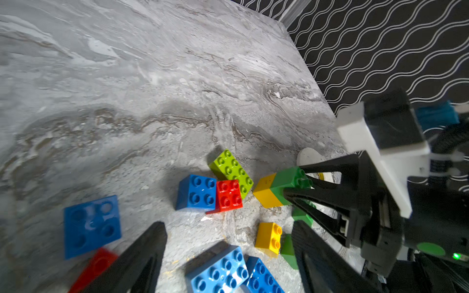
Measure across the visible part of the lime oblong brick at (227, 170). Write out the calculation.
Actual span ≈ 6.4 cm
Edge pixels: (217, 157), (246, 194)
Span in pixels = √((246 − 217)² + (194 − 157)²) = 47 px
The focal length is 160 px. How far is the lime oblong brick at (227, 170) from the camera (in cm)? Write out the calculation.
Distance = focal length × actual span / span in pixels = 160 × 6.4 / 47 = 21.8 cm
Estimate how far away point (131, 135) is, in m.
0.193
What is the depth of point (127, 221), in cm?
16.1
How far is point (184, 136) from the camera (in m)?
0.231
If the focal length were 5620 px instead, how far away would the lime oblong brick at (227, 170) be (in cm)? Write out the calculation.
Distance = focal length × actual span / span in pixels = 5620 × 6.4 / 47 = 765.3 cm
